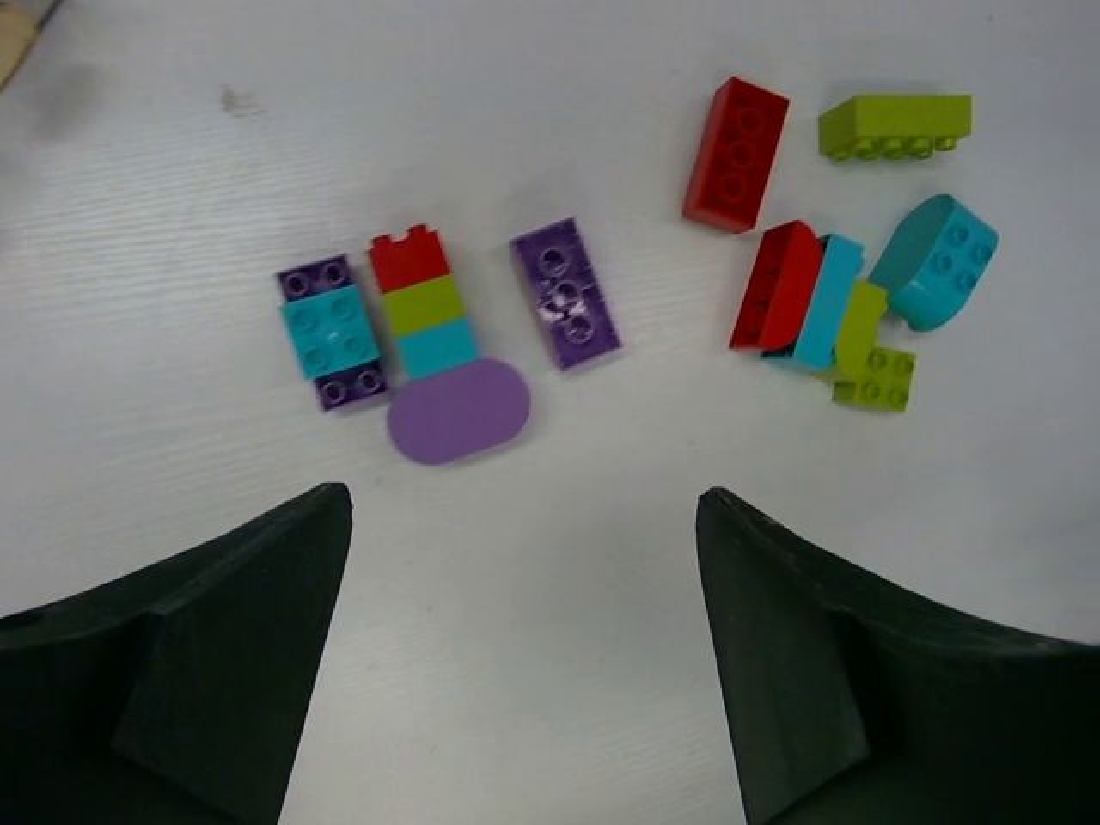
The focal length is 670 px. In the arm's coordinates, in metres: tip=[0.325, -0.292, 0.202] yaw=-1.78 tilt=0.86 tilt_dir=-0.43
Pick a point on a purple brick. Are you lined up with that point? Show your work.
Purple brick: pixel (571, 308)
Spot straight below the gripper: (450, 446)
Offset right in the picture ≈ 0.056 m
Offset up in the picture ≈ 0.062 m
Picture right, in the arm's axes = (cos(yaw), sin(yaw)) = (cos(-1.78), sin(-1.78)) = (-0.208, -0.978)
Picture up, in the arm's axes = (-sin(yaw), cos(yaw)) = (0.978, -0.208)
Move = offset right × picture right + offset up × picture up = 0.056 × (-0.208, -0.978) + 0.062 × (0.978, -0.208) = (0.049, -0.068) m
New position = tip + move = (0.325, -0.292) + (0.049, -0.068) = (0.374, -0.360) m
Distance to move = √(0.049² + (-0.068)²) = 0.084 m
Lined up (within 0.02 m)? 0.084 ≥ 0.02, so no
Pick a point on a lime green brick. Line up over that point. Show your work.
Lime green brick: pixel (891, 128)
Spot straight below the gripper: (450, 446)
Offset right in the picture ≈ 0.208 m
Offset up in the picture ≈ 0.150 m
Picture right, in the arm's axes = (cos(yaw), sin(yaw)) = (cos(-1.78), sin(-1.78)) = (-0.208, -0.978)
Picture up, in the arm's axes = (-sin(yaw), cos(yaw)) = (0.978, -0.208)
Move = offset right × picture right + offset up × picture up = 0.208 × (-0.208, -0.978) + 0.150 × (0.978, -0.208) = (0.103, -0.235) m
New position = tip + move = (0.325, -0.292) + (0.103, -0.235) = (0.428, -0.527) m
Distance to move = √(0.103² + (-0.235)²) = 0.257 m
Lined up to begin with (within 0.02 m)? 0.257 ≥ 0.02, so no
